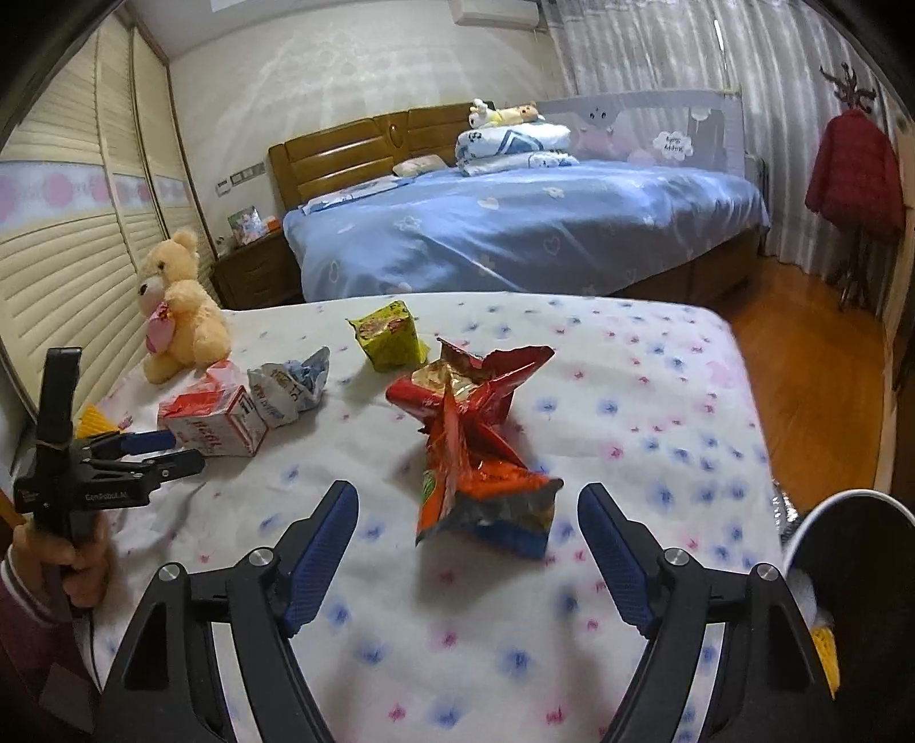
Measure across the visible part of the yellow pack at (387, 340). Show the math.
Physical span ≈ 4.2 cm
Edges: (364, 352), (415, 327)
Apparent span = sqrt((415 - 364)^2 + (352 - 327)^2) = 57 px
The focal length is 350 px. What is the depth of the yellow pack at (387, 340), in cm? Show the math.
Distance = focal length * physical span / apparent span = 350 * 4.2 / 57 = 25.8 cm
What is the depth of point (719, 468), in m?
0.143
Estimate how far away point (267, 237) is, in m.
1.679
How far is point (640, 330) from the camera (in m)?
0.249
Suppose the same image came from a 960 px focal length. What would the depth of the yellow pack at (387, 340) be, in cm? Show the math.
Distance = focal length * physical span / apparent span = 960 * 4.2 / 57 = 70.7 cm
